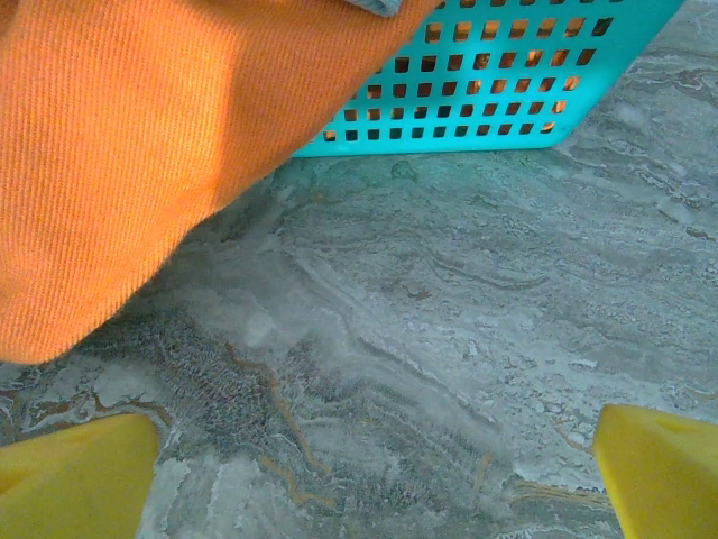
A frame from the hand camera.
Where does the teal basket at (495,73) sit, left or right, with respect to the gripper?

Right.

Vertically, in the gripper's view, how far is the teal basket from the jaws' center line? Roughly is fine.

Up by 67 mm.

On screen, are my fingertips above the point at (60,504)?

Yes.

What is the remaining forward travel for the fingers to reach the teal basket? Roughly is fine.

About 129 mm.

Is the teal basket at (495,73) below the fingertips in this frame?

No.

